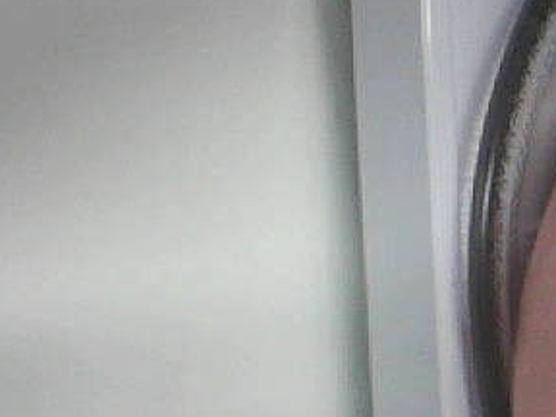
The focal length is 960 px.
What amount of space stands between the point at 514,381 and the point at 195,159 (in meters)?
0.09

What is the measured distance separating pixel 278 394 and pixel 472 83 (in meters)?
0.09

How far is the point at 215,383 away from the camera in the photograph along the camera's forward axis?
24.8 centimetres

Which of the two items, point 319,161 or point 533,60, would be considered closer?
point 533,60

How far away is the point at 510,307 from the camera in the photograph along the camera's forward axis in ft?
0.75

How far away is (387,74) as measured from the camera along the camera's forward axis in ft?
0.79

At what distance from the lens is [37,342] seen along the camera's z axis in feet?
0.73

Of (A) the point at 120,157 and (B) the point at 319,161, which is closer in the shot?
(A) the point at 120,157

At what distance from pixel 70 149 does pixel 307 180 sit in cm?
6.7

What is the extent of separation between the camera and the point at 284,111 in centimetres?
26.0

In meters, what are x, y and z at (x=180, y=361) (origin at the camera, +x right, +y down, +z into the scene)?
(-0.025, 0.039, 0.243)

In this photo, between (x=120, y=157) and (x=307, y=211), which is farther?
(x=307, y=211)

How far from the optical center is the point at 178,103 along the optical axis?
245mm

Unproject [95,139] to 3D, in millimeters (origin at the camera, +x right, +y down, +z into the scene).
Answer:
(-44, -17, 233)

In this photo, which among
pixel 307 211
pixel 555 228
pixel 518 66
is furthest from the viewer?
pixel 307 211

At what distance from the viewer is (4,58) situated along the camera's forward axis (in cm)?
22.3

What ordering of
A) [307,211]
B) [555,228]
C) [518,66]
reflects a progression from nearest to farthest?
1. [555,228]
2. [518,66]
3. [307,211]

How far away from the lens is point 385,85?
0.789 feet

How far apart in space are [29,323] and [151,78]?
0.07 meters

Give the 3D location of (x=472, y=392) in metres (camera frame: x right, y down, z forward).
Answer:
(0.046, 0.043, 0.228)

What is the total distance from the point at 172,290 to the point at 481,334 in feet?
0.25

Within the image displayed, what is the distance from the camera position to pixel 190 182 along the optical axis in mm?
245

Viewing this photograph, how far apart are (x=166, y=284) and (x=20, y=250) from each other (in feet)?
0.13
